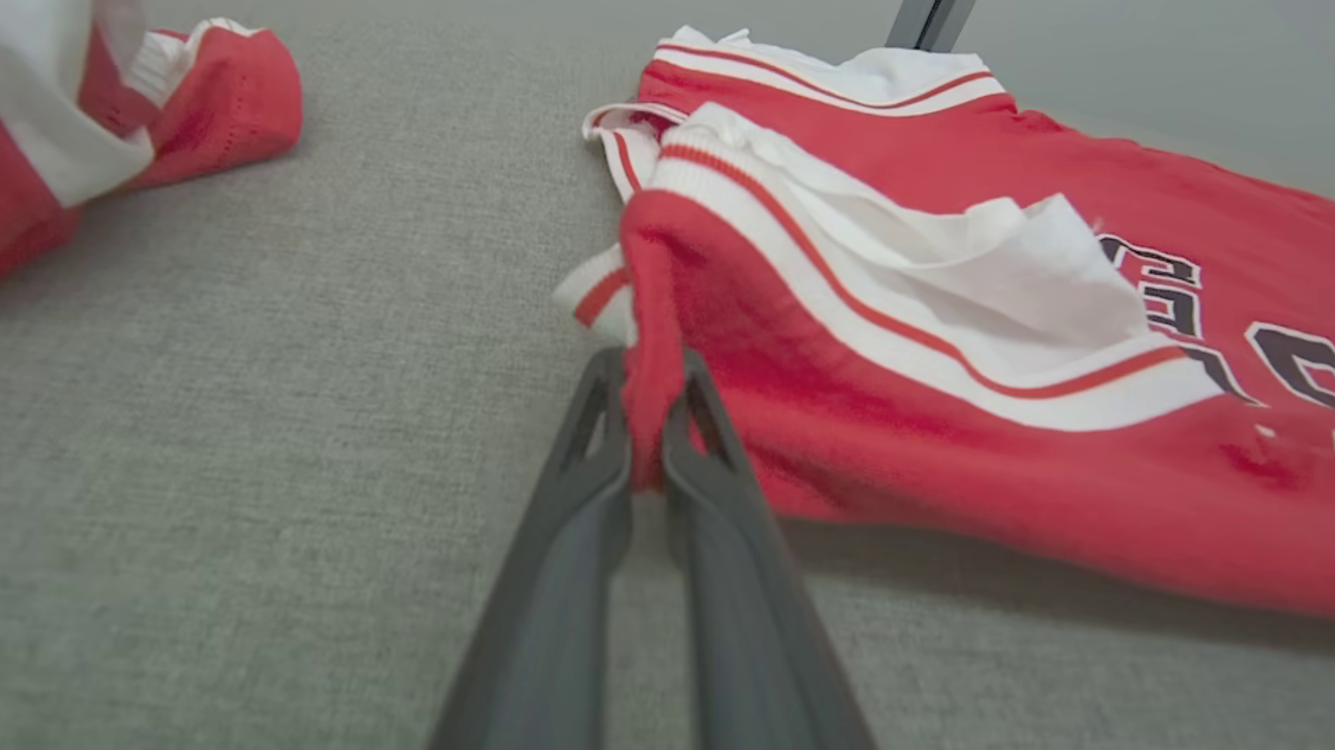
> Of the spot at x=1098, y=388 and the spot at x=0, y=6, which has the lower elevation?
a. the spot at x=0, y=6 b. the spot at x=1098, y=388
b
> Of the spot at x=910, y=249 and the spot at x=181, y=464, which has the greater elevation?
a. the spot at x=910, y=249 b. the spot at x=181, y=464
a
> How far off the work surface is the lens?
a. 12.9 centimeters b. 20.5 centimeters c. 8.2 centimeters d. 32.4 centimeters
a
